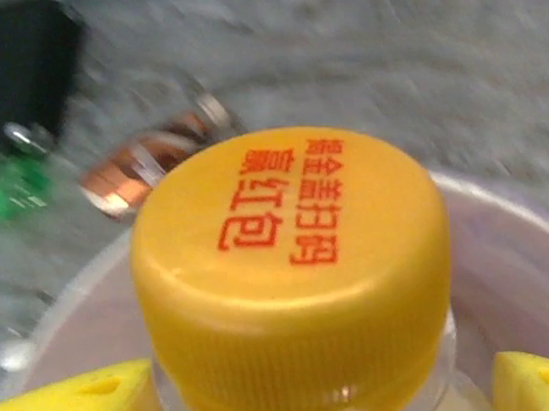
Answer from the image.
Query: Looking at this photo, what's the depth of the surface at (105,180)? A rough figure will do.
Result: roughly 54 cm
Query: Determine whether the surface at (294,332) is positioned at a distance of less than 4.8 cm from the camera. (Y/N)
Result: N
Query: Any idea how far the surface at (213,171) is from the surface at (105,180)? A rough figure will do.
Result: roughly 49 cm
